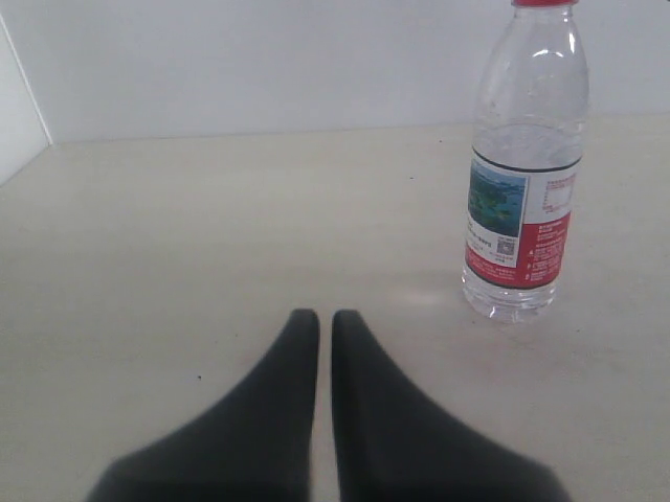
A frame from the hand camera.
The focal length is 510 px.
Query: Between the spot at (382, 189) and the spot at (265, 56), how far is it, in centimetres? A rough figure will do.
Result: 24 cm
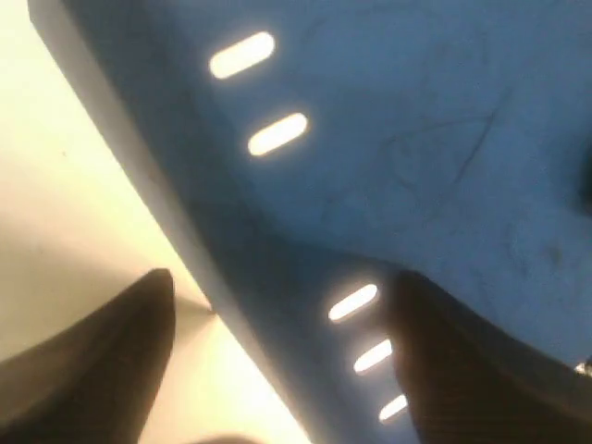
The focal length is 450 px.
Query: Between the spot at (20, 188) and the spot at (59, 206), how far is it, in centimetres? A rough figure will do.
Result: 2 cm
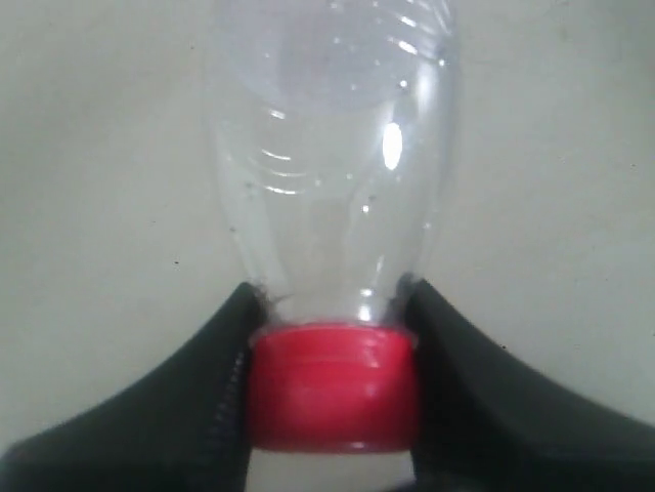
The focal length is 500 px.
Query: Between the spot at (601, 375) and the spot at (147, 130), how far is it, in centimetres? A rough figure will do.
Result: 32 cm
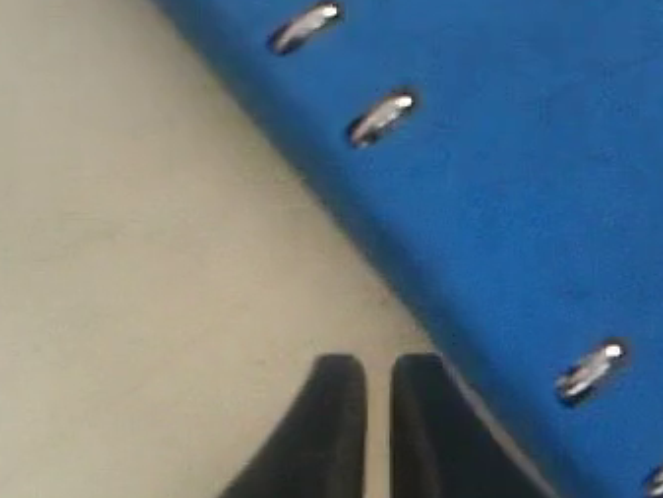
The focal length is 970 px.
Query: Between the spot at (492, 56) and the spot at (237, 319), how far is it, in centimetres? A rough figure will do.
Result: 6 cm
